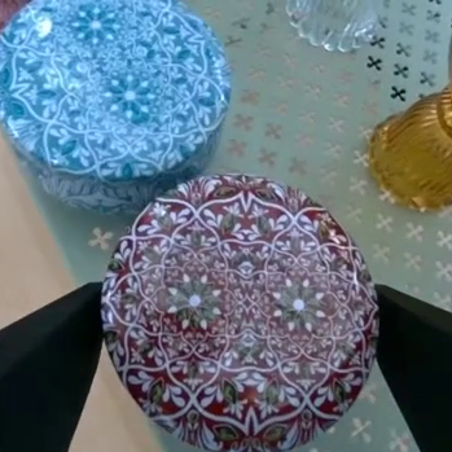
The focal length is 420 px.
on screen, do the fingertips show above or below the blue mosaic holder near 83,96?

below

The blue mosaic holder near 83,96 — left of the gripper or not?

yes

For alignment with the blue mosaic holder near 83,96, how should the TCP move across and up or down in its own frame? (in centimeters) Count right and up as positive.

(-3.8, 5.1)

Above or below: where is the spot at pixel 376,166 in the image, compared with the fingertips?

above

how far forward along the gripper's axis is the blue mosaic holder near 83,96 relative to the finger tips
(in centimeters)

0.6

